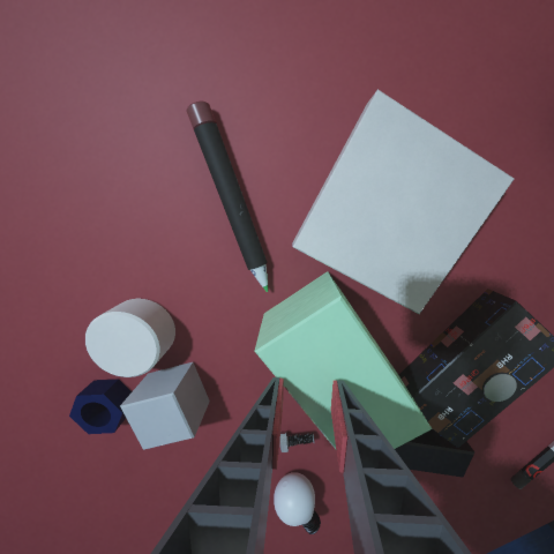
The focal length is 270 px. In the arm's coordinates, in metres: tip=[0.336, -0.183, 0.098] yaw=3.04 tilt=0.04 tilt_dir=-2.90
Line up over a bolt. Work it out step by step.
Bolt: pixel (293, 440)
Going straight down, the gripper lands at: (307, 390)
Error right in the image ≈ -0.004 m
Error up in the image ≈ -0.078 m
Image right, in the arm's axes = (cos(yaw), sin(yaw)) = (cos(3.04), sin(3.04)) = (-0.995, 0.101)
Image up, in the arm's axes = (-sin(yaw), cos(yaw)) = (-0.101, -0.995)
Move = error right × image right + error up × image up = -0.004 × (-0.995, 0.101) + (-0.078) × (-0.101, -0.995) = (0.012, 0.077) m
New position = tip + move = (0.336, -0.183) + (0.012, 0.077) = (0.348, -0.106) m
Length of the move = √(0.012² + 0.077²) = 0.078 m
Already lined up (within 0.02 m)? 0.078 ≥ 0.02, so no
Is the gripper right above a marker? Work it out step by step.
Marker: pixel (227, 188)
Going straight down, the gripper lands at: (307, 390)
Error right in the image ≈ -0.048 m
Error up in the image ≈ 0.103 m
Image right, in the arm's axes = (cos(yaw), sin(yaw)) = (cos(3.04), sin(3.04)) = (-0.995, 0.101)
Image up, in the arm's axes = (-sin(yaw), cos(yaw)) = (-0.101, -0.995)
Move = error right × image right + error up × image up = -0.048 × (-0.995, 0.101) + 0.103 × (-0.101, -0.995) = (0.037, -0.107) m
New position = tip + move = (0.336, -0.183) + (0.037, -0.107) = (0.373, -0.290) m
Length of the move = √(0.037² + (-0.107)²) = 0.113 m
Lined up (within 0.02 m)? 0.113 ≥ 0.02, so no
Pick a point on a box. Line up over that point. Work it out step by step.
Box: pixel (399, 204)
Going straight down, the gripper lands at: (307, 390)
Error right in the image ≈ 0.048 m
Error up in the image ≈ 0.096 m
Image right, in the arm's axes = (cos(yaw), sin(yaw)) = (cos(3.04), sin(3.04)) = (-0.995, 0.101)
Image up, in the arm's axes = (-sin(yaw), cos(yaw)) = (-0.101, -0.995)
Move = error right × image right + error up × image up = 0.048 × (-0.995, 0.101) + 0.096 × (-0.101, -0.995) = (-0.057, -0.091) m
New position = tip + move = (0.336, -0.183) + (-0.057, -0.091) = (0.279, -0.274) m
Length of the move = √((-0.057)² + (-0.091)²) = 0.107 m
Already lined up (within 0.02 m)? 0.107 ≥ 0.02, so no
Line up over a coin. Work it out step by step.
Coin: pixel (499, 387)
Going straight down, the gripper lands at: (307, 390)
Error right in the image ≈ 0.125 m
Error up in the image ≈ -0.012 m
Image right, in the arm's axes = (cos(yaw), sin(yaw)) = (cos(3.04), sin(3.04)) = (-0.995, 0.101)
Image up, in the arm's axes = (-sin(yaw), cos(yaw)) = (-0.101, -0.995)
Move = error right × image right + error up × image up = 0.125 × (-0.995, 0.101) + (-0.012) × (-0.101, -0.995) = (-0.123, 0.025) m
New position = tip + move = (0.336, -0.183) + (-0.123, 0.025) = (0.213, -0.158) m
Length of the move = √((-0.123)² + 0.025²) = 0.126 m
Already lined up (within 0.02 m)? 0.126 ≥ 0.02, so no
